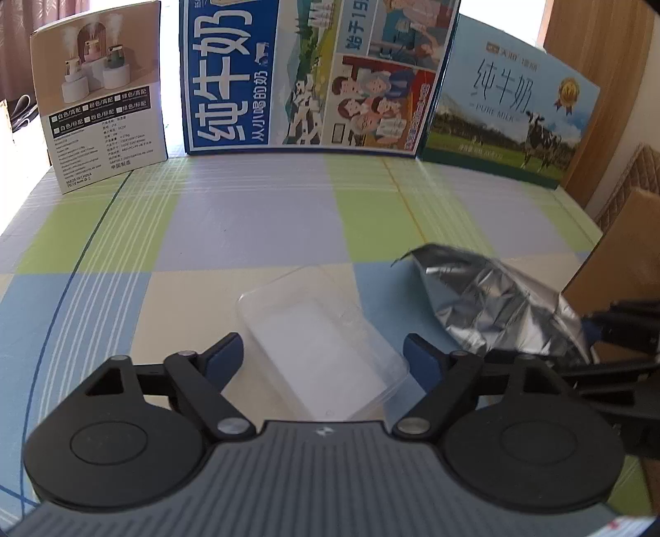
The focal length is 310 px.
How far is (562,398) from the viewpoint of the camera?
0.185 feet

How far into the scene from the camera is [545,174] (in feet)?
1.224

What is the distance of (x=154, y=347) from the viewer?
0.154 metres

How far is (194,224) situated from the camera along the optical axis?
0.228 m

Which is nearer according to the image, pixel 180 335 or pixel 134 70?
pixel 180 335

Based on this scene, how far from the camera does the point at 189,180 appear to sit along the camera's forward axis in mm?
269

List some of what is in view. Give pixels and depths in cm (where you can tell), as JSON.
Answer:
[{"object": "checked tablecloth", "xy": [164, 231], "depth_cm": 21.8}, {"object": "silver foil bag", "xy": [490, 306], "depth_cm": 15.4}, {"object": "clear plastic box", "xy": [325, 350]}]

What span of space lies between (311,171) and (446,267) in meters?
0.187

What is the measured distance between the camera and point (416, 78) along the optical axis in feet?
0.918

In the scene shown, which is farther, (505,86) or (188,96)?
(505,86)

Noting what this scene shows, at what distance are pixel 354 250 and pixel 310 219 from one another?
46 mm

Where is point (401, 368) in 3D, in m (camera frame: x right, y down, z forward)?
(0.044, 0.061, 0.168)

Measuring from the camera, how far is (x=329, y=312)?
19.0 cm

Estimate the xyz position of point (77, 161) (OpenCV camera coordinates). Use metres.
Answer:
(-0.248, -0.102, 0.222)

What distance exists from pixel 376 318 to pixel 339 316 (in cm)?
2.4

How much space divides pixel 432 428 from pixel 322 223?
0.667 feet

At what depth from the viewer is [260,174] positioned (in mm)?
289

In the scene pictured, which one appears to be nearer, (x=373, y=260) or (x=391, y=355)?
(x=391, y=355)
